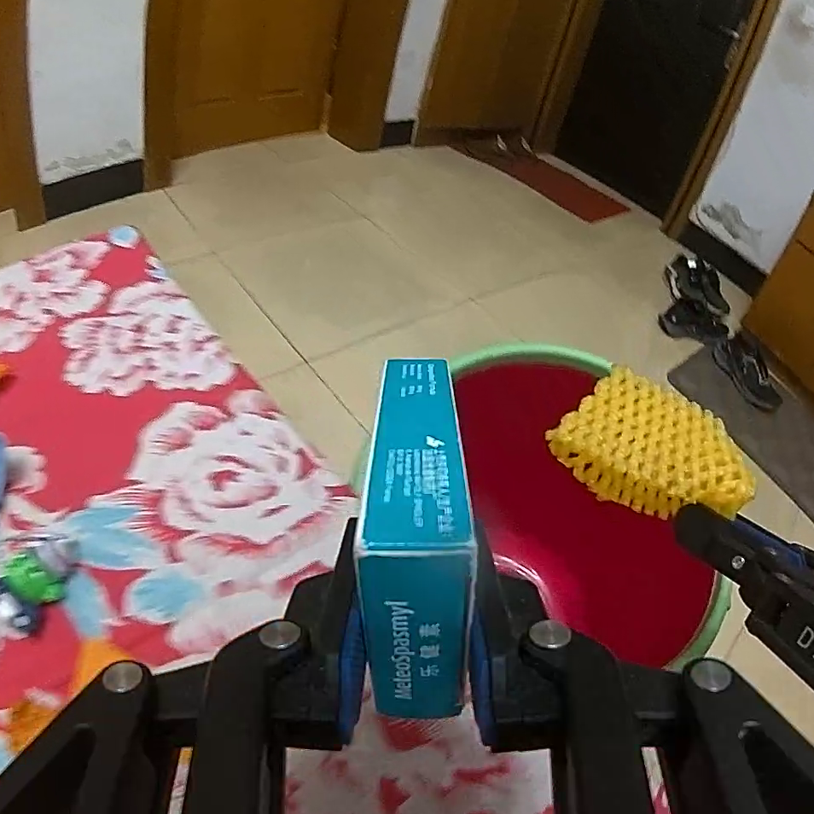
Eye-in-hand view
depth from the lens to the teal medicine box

About 0.089 meters.

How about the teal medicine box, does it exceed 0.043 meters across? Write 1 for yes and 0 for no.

0

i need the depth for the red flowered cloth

I'd estimate 0.231 meters.

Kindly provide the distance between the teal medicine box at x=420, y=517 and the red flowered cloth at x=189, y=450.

Roughly 0.180 meters in a straight line.

